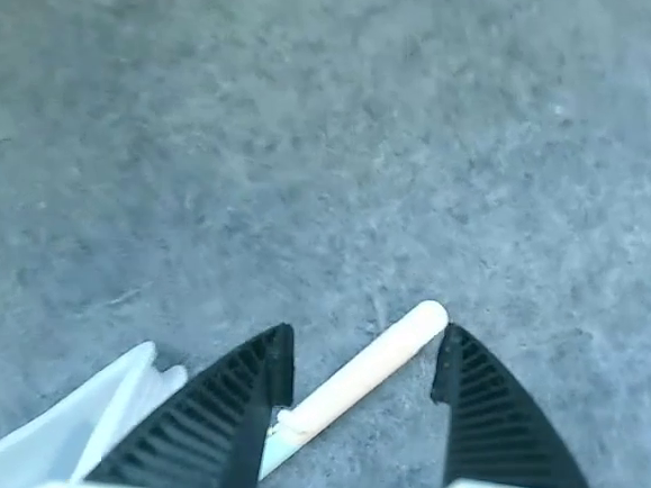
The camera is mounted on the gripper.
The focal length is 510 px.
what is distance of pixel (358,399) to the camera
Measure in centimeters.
17.8 cm.
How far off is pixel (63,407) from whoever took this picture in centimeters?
21.6 cm.
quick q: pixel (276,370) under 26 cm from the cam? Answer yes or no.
Yes.
